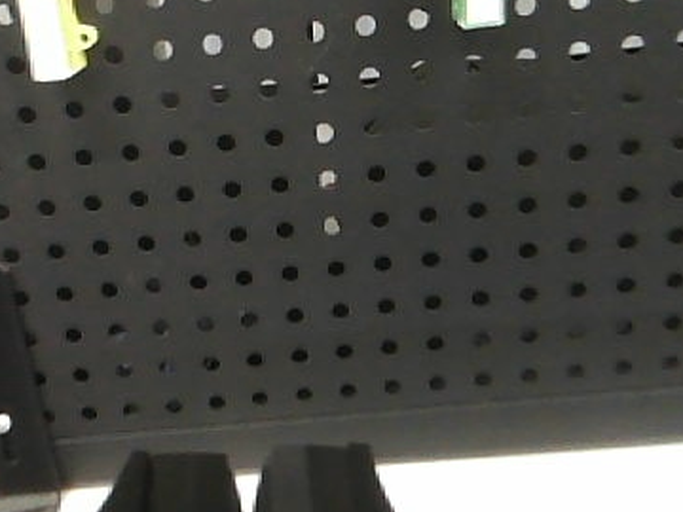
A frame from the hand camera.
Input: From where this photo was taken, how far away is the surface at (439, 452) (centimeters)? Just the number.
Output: 35.2
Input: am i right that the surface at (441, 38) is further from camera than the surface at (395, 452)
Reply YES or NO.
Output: NO
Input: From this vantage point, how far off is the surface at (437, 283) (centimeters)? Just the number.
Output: 32.8
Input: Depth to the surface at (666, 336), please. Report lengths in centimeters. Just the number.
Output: 33.8
